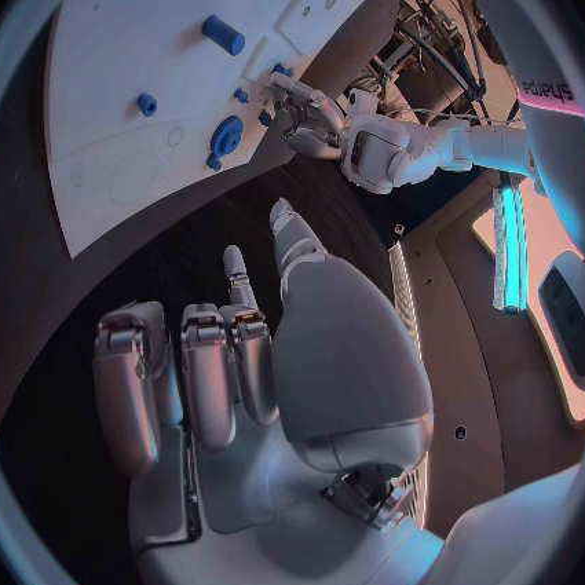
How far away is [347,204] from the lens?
2.242m

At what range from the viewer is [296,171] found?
1.633m

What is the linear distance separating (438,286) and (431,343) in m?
0.592

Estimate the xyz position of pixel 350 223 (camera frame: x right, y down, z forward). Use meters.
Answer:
(0.680, -0.642, 2.056)

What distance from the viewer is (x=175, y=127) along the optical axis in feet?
0.493

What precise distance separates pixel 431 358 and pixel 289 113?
1712 mm

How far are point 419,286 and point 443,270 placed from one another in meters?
0.334

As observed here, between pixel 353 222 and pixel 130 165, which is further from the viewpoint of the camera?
pixel 353 222

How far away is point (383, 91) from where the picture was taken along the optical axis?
1011 mm

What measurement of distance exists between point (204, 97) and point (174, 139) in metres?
0.054

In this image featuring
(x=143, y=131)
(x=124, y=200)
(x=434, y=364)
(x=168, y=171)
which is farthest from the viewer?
(x=434, y=364)

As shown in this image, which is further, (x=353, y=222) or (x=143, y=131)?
(x=353, y=222)

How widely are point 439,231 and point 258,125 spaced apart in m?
2.826

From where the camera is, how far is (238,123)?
0.760 feet

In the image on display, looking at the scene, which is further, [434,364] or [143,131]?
[434,364]

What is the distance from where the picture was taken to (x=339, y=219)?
1.877 metres

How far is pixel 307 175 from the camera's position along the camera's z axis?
69.57 inches

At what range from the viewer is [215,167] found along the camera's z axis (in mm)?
261

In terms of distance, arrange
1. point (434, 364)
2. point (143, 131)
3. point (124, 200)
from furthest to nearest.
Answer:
point (434, 364) → point (124, 200) → point (143, 131)

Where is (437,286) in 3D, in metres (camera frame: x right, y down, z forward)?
(1.565, -0.037, 1.660)

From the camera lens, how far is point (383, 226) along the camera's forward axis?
2.681m

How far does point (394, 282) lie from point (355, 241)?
33.21 inches

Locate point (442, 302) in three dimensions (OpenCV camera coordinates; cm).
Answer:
(148.9, 8.6, 149.7)
